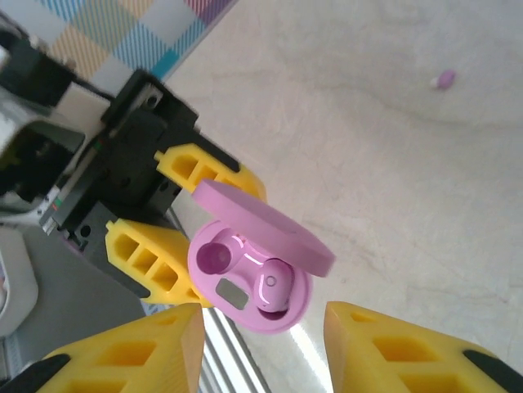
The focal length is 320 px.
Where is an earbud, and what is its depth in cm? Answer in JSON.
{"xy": [274, 277], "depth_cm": 12.8}
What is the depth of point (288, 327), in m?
0.130
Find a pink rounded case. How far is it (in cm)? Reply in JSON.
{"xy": [253, 258], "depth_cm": 13.7}
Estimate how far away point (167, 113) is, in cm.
17.6
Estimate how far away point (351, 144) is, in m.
0.432
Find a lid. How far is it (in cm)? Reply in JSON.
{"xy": [260, 223], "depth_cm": 10.2}
